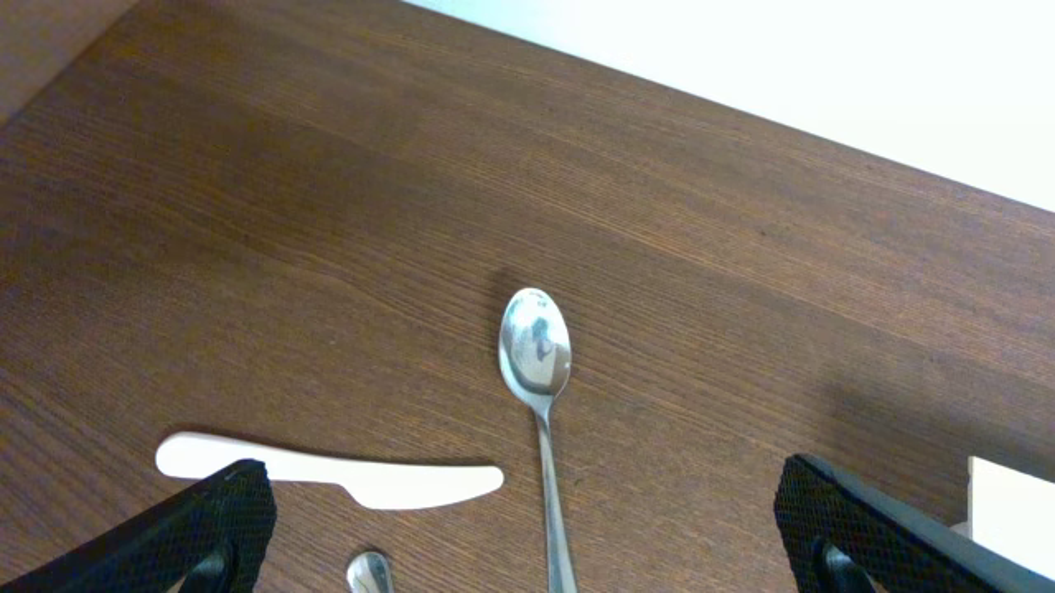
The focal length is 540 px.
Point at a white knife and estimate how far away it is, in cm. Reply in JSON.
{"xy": [389, 486], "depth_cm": 27.6}
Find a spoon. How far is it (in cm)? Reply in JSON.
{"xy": [533, 338], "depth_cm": 29.6}
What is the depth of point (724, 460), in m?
0.293
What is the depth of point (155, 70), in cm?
39.7
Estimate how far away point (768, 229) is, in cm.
36.2
